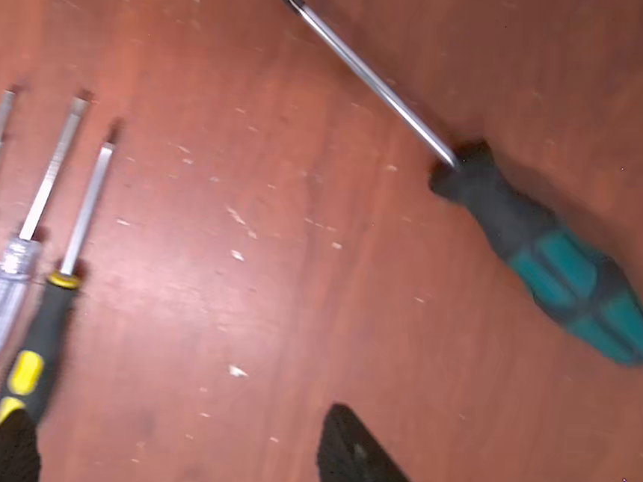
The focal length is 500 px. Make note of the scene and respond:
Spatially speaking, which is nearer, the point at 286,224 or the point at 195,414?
the point at 286,224

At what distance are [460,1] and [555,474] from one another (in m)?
0.216

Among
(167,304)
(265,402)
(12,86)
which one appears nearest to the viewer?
(12,86)

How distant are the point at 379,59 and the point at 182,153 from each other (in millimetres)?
97

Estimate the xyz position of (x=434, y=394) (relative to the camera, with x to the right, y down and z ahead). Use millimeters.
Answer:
(49, 66, 278)

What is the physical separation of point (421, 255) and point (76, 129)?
169 millimetres

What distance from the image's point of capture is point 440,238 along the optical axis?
25.5cm

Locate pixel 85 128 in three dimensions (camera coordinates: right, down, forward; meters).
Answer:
(-0.109, -0.048, 0.213)

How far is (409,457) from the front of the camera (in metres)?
0.287

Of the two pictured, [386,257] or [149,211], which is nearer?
[149,211]

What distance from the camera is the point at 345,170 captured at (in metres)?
0.239

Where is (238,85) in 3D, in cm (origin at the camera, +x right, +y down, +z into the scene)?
(-3.7, -6.6, 22.0)

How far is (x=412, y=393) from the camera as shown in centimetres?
27.7

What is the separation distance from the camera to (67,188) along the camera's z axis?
0.220 meters

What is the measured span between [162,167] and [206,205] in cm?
2.7

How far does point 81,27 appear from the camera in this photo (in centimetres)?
20.0

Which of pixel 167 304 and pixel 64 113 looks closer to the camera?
pixel 64 113

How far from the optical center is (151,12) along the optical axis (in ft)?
0.667

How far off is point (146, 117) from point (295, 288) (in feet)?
0.341

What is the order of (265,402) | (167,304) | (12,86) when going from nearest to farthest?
(12,86), (167,304), (265,402)

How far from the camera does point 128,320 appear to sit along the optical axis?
24.4 centimetres

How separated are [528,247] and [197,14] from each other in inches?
6.66

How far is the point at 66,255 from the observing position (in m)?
0.228
